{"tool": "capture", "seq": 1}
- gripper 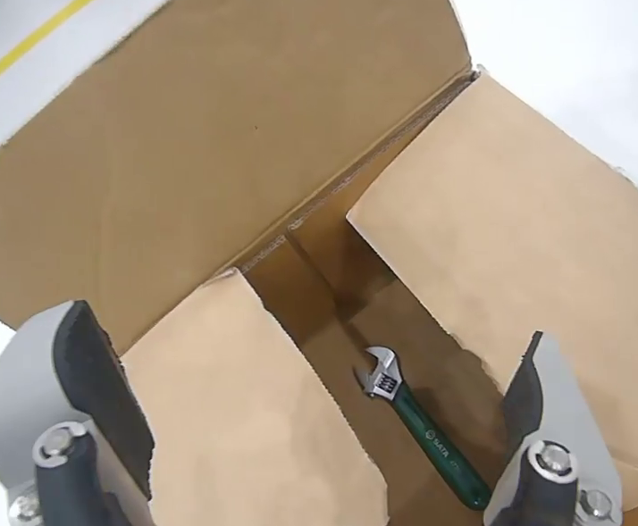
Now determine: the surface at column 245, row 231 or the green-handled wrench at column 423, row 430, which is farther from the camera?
the green-handled wrench at column 423, row 430
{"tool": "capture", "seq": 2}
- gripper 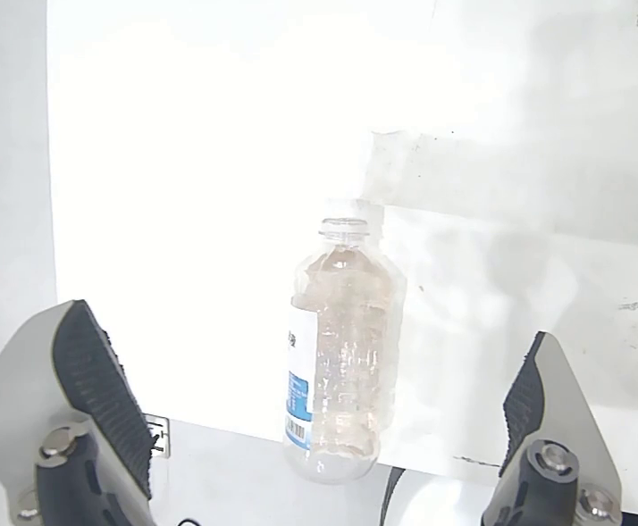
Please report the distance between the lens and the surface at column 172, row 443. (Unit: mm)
1017mm
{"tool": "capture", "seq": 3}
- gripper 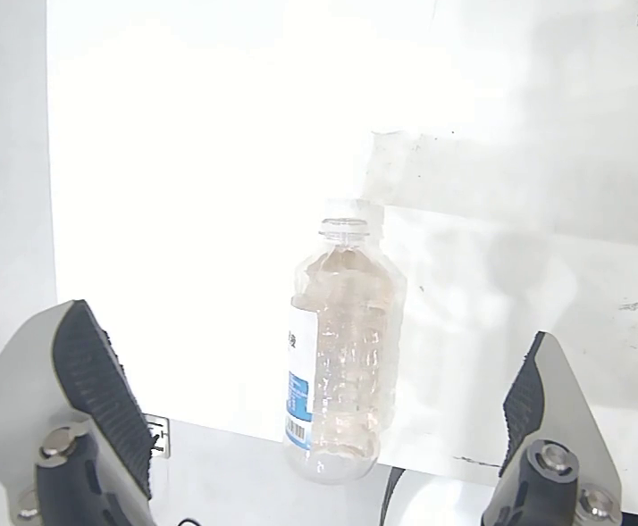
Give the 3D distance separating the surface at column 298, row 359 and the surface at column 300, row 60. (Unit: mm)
193mm
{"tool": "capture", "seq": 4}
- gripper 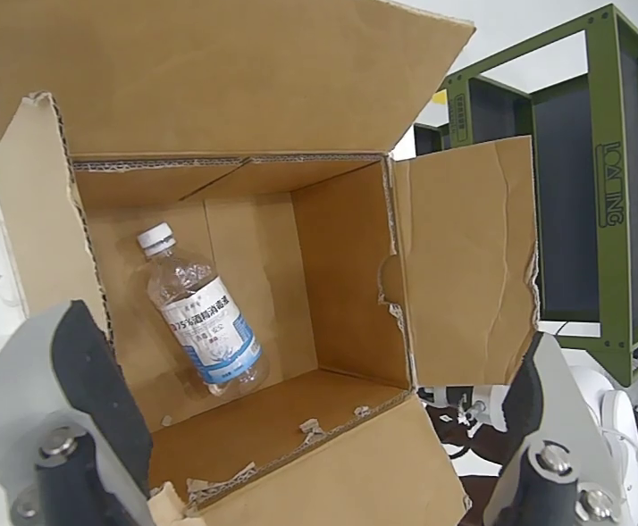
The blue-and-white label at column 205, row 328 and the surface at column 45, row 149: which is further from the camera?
the blue-and-white label at column 205, row 328
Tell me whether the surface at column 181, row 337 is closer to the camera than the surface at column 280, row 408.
yes
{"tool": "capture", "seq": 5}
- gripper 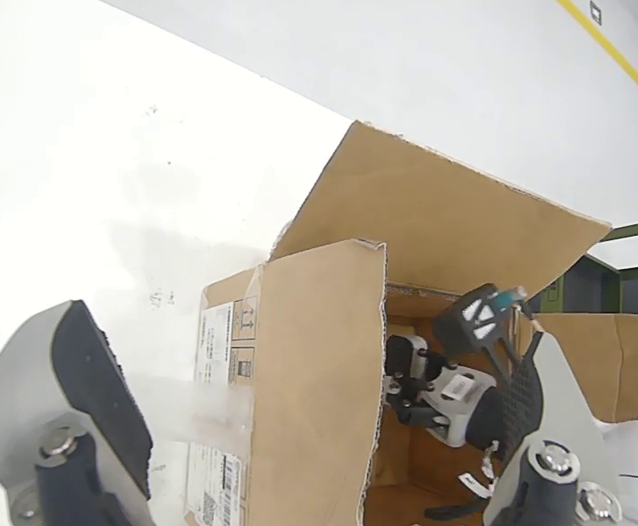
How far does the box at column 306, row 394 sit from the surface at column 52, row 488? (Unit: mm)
182mm
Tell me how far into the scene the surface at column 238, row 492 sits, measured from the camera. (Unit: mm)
281mm
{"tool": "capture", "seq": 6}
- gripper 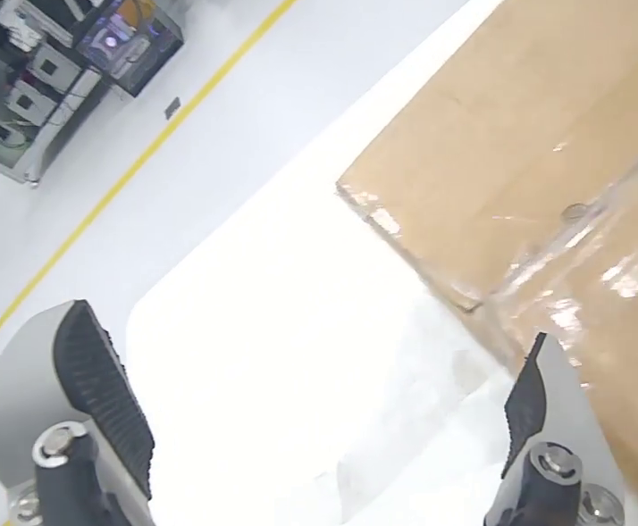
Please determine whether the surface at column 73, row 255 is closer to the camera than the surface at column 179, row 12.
yes
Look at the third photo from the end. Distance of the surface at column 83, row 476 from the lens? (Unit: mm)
72mm
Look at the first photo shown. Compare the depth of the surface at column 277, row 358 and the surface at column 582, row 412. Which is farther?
the surface at column 277, row 358
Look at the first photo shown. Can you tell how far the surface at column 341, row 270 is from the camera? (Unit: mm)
339mm
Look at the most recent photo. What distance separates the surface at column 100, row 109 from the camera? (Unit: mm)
2995mm
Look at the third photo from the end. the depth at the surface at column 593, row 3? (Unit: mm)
2972mm
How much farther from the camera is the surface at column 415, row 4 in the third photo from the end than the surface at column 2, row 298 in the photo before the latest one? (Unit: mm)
1385mm
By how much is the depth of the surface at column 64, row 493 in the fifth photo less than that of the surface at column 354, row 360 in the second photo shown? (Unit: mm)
167mm
